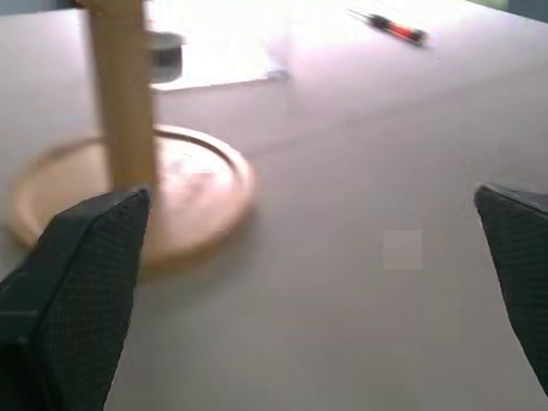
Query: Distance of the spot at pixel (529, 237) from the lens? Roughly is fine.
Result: 3 in from the camera.
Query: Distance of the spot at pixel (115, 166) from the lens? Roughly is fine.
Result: 9 in from the camera.
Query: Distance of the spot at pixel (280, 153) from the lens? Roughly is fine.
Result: 12 in from the camera.
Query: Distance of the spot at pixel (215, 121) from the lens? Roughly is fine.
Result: 13 in from the camera.
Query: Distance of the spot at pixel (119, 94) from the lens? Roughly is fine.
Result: 8 in from the camera.
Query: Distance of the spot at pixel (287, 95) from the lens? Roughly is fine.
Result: 15 in from the camera.
